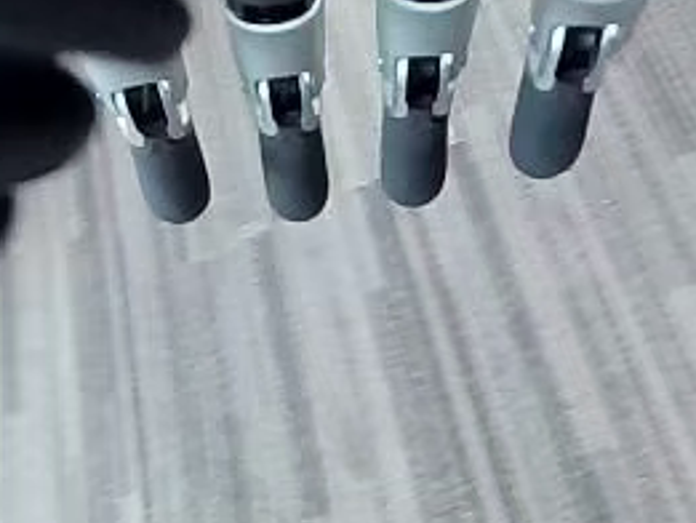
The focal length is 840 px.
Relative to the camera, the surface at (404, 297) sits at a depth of 747 millimeters.
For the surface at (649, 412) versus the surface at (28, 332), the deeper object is the surface at (28, 332).
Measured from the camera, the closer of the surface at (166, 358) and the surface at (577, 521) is the surface at (577, 521).
